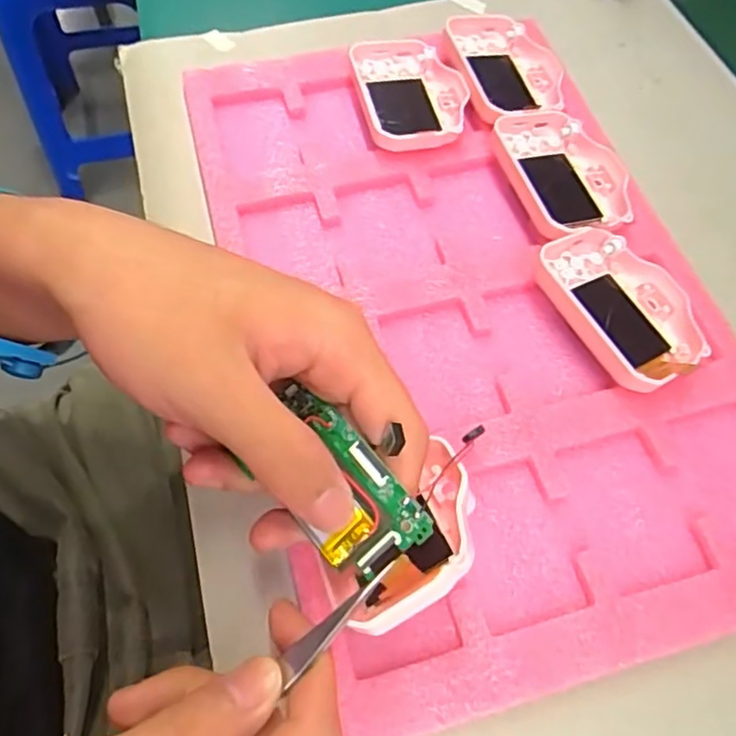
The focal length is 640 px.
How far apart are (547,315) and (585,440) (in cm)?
7.1

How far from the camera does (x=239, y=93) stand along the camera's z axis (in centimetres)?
38.6

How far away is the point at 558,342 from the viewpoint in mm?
316

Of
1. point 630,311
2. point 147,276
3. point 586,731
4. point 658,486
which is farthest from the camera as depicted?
point 630,311

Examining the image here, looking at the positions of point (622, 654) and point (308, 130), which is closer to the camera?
point (622, 654)

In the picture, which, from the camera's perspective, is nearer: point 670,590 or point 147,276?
point 147,276

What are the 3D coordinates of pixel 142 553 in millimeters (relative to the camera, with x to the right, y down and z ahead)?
(-143, 117, 405)

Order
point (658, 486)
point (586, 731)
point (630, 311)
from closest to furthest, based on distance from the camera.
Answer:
point (586, 731), point (658, 486), point (630, 311)

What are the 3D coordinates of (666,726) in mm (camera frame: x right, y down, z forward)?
(112, 134, 240)

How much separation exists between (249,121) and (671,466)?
0.969 ft

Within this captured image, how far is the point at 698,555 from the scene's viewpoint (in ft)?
0.86

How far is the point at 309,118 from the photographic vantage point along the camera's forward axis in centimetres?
38.3

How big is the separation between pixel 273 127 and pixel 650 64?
0.25 m

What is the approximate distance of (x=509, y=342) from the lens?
0.32 metres

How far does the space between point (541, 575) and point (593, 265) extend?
0.16 meters

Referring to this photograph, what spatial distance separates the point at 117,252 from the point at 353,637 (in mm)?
164

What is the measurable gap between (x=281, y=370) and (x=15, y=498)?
0.849ft

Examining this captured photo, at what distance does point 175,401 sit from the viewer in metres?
0.19

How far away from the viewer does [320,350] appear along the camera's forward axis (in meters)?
0.21

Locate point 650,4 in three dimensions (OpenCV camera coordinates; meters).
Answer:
(0.198, -0.254, 0.450)

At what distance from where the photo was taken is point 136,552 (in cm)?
40.3

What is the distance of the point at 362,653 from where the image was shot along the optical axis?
0.24m

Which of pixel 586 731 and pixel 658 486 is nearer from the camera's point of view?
pixel 586 731
